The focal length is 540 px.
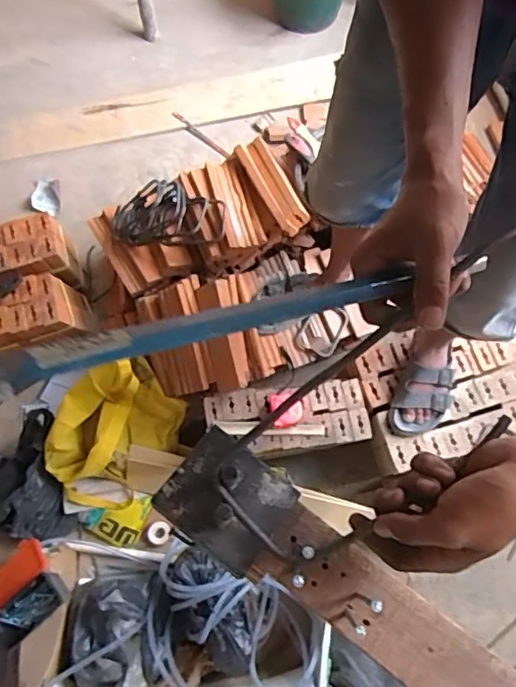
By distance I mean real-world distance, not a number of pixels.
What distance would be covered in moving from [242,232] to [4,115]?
94.8cm

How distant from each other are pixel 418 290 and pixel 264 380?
84.1cm

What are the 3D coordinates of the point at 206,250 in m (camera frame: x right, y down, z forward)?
(-0.114, -0.205, 1.182)

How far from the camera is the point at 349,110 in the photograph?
0.698 m

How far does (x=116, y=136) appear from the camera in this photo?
1604 millimetres

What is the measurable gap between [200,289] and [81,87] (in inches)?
34.93

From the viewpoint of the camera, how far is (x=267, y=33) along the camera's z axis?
5.514 feet

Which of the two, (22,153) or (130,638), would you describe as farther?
(22,153)

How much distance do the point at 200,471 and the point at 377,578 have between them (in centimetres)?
16.0

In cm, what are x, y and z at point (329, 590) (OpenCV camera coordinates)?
(5.5, 18.9, 42.4)

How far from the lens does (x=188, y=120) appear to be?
1.619 meters

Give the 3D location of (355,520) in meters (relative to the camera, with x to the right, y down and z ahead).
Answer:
(0.073, 0.132, 0.414)

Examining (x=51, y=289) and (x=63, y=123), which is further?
(x=63, y=123)

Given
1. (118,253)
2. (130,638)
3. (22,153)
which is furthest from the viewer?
(22,153)

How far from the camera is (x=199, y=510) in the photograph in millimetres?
428

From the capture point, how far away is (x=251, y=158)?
1.232 m

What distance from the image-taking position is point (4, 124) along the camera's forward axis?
159.4 centimetres

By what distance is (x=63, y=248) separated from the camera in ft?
4.258

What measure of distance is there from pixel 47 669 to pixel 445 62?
1.217 metres

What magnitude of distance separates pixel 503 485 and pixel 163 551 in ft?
3.780

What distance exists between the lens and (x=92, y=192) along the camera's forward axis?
1.528 meters

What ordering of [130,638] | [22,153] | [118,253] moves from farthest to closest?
[22,153] → [118,253] → [130,638]
